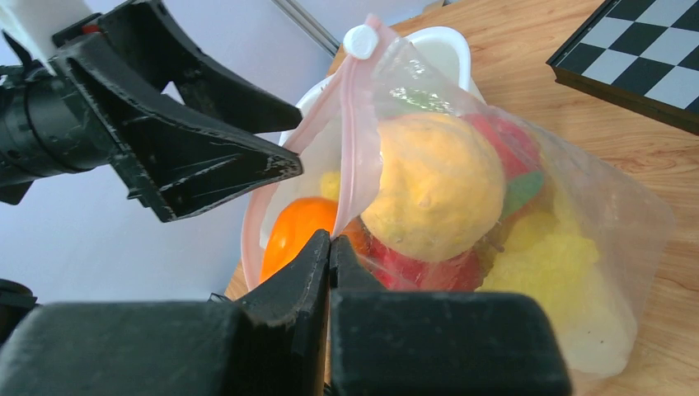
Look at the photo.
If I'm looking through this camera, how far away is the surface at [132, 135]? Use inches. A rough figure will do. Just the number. 7
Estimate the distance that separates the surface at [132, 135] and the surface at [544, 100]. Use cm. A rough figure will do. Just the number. 47
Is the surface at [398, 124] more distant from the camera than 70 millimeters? Yes.
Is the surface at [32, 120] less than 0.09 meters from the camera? No.
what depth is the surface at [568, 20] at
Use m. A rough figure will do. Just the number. 0.48
